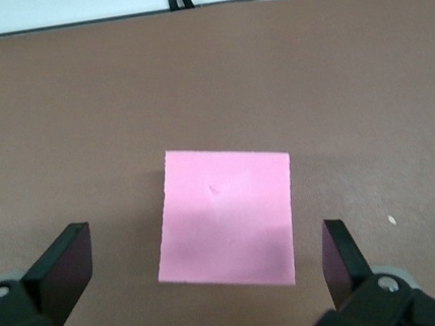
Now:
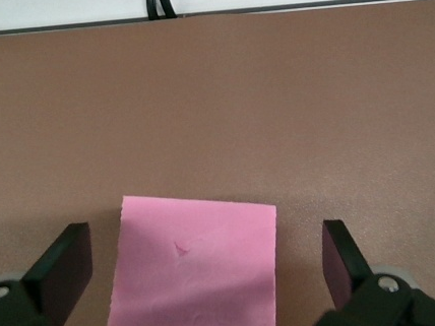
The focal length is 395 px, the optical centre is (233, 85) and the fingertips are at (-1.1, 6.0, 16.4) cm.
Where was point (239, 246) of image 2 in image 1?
[260, 186]
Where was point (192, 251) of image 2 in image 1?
[223, 191]
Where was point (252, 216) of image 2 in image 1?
[270, 163]
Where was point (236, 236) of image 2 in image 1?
[258, 178]
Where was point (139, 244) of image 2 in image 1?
[181, 187]
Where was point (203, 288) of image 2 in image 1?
[234, 223]
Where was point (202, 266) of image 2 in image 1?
[232, 203]
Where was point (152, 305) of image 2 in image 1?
[194, 241]
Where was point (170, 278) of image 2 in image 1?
[207, 214]
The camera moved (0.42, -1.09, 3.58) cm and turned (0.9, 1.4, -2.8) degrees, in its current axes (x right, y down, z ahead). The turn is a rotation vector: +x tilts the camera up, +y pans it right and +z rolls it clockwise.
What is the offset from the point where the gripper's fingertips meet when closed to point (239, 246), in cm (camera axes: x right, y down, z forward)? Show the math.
Match in image 1: (260, 186)
Lens distortion: small
Without the rotation = (260, 186) rotated by (-0.9, -1.4, 2.8) degrees = (245, 193)
Shift in y = 193 - 246 = -53 px
Pixels from centre = 193 - 85 = 108 px
Depth = (focal length * move down - pixels from centre * move ahead) / shift = (395 * (-1.09) - 108 * 3.58) / (-53) = (-430.55 - 386.64) / (-53) = -817.19 / (-53) = 15.4 cm
Right of the camera = (x - centre x) * depth / focal length = (239 - 233) * 15.4 / 395 = 0.2 cm
Down from the camera = (y - centre y) * depth / focal length = (246 - 85) * 15.4 / 395 = 6.3 cm
Offset = (right, down, depth) - fingertips = (0.2, 6.3, 15.4) - (-1.1, 6.0, 16.4) = (1.3, 0.3, -1.0) cm
Would the fingertips close on that exact spot? yes
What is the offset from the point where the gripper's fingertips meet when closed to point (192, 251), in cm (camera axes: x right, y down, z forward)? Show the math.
Match in image 1: (223, 191)
Lens distortion: small
Without the rotation = (223, 191) rotated by (-0.9, -1.4, 2.8) degrees = (208, 197)
Shift in y = 197 - 251 = -54 px
Pixels from centre = 197 - 85 = 112 px
Depth = (focal length * move down - pixels from centre * move ahead) / shift = (395 * (-1.09) - 112 * 3.58) / (-54) = (-430.55 - 400.96) / (-54) = -831.51 / (-54) = 15.4 cm
Right of the camera = (x - centre x) * depth / focal length = (192 - 233) * 15.4 / 395 = -1.6 cm
Down from the camera = (y - centre y) * depth / focal length = (251 - 85) * 15.4 / 395 = 6.5 cm
Offset = (right, down, depth) - fingertips = (-1.6, 6.5, 15.4) - (-1.1, 6.0, 16.4) = (-0.5, 0.5, -1.0) cm
Would the fingertips close on that exact spot? yes
